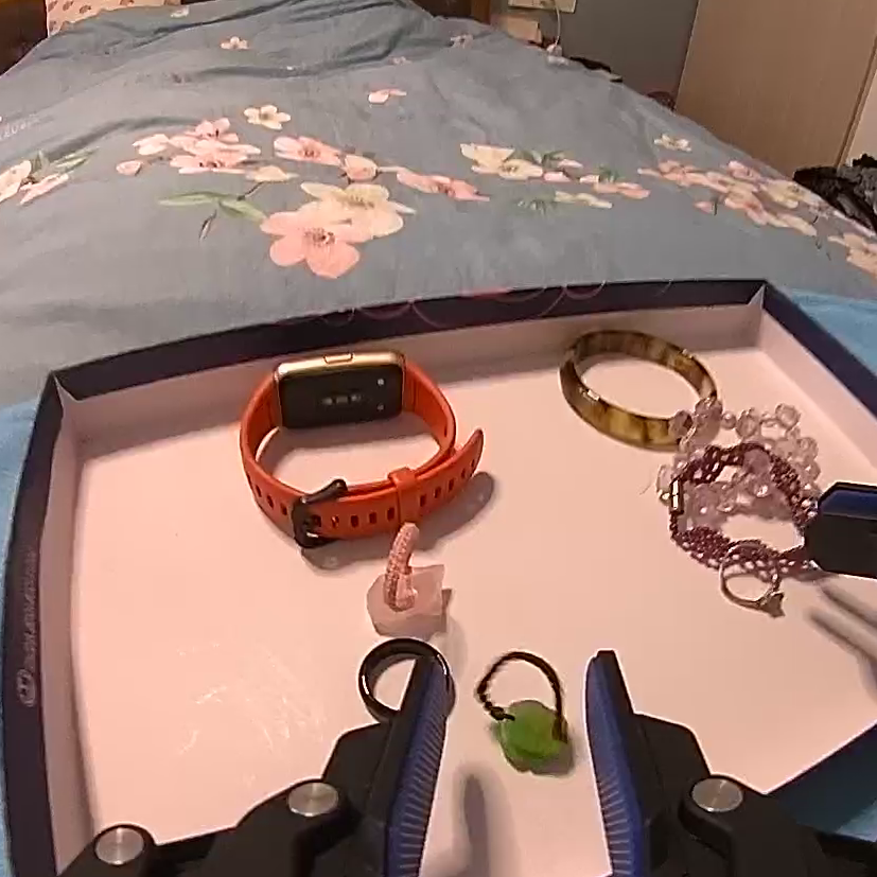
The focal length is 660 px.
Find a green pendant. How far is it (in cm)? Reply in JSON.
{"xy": [535, 735], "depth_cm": 14.2}
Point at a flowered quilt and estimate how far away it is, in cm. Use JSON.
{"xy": [357, 108], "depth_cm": 77.5}
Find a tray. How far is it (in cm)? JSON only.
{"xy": [180, 664], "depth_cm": 14.6}
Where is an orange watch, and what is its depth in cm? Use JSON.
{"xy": [363, 386], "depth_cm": 20.2}
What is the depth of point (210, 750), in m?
0.133
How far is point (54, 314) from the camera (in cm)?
32.1
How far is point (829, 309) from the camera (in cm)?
32.2
